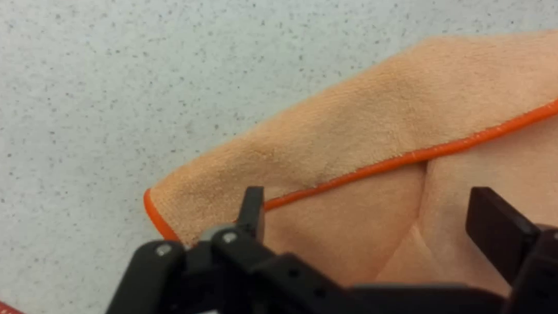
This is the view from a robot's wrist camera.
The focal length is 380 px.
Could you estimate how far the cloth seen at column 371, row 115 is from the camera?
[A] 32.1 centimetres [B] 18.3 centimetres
B
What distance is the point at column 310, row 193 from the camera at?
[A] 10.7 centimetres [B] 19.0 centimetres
B
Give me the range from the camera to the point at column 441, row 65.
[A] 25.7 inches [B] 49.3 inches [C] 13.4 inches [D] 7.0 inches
D
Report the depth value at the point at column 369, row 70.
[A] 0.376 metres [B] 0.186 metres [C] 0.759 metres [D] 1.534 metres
B
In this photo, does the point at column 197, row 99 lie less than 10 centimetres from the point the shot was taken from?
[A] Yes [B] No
B
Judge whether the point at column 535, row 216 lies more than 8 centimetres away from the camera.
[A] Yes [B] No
A
